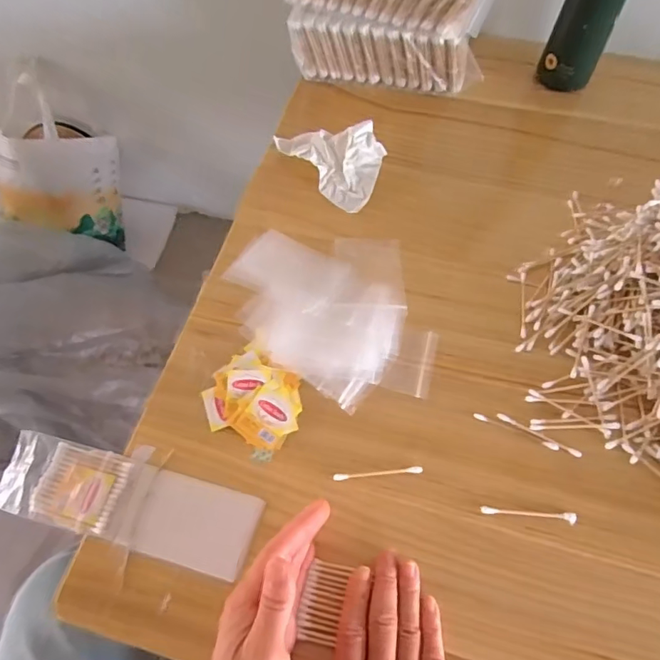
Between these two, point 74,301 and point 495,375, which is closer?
point 495,375

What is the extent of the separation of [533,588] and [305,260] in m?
0.359

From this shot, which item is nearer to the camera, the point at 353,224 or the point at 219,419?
the point at 219,419

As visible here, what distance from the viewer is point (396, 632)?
0.362 metres

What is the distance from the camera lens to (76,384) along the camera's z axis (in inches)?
40.26

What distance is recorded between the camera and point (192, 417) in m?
0.463

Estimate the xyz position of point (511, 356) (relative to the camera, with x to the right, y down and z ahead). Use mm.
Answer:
(174, 25, 482)

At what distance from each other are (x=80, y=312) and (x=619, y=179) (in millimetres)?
1082

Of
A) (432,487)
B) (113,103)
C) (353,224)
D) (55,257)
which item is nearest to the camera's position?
(432,487)

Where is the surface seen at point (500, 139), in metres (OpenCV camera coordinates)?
(0.216, -0.241, 0.636)

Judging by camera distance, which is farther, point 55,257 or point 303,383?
point 55,257

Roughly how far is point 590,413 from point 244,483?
0.312 metres

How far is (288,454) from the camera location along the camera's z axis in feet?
1.456

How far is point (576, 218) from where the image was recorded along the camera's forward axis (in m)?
0.556

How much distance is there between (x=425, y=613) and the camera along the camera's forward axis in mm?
374

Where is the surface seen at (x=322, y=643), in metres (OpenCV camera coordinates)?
(-0.006, 0.233, 0.375)

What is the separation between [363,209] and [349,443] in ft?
0.901

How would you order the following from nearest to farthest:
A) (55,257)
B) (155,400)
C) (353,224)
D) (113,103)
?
(155,400), (353,224), (55,257), (113,103)

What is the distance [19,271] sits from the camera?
111.1cm

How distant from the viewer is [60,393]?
0.996 m

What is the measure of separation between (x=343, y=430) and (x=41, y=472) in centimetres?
27.2

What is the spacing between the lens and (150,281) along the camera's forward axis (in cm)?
130.1

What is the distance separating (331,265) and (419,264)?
0.098m
